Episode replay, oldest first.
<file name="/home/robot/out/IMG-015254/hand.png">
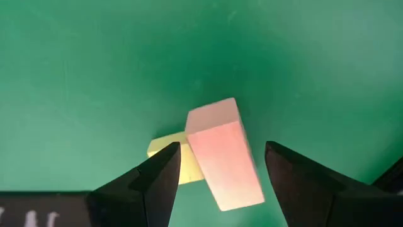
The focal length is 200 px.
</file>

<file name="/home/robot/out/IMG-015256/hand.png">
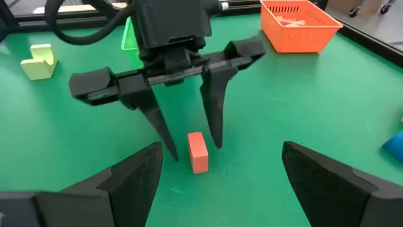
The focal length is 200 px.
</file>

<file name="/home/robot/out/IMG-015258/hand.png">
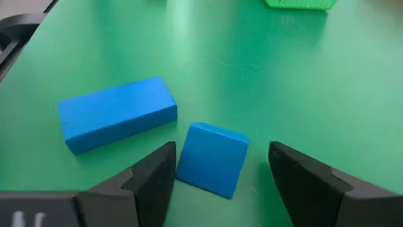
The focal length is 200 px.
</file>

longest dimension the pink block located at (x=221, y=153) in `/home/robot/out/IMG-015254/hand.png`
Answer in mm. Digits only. 66
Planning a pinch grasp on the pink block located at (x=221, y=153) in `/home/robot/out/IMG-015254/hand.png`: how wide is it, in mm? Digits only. 28
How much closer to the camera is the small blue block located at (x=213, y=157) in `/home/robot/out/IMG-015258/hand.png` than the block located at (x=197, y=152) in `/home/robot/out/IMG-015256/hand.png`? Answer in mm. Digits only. 92
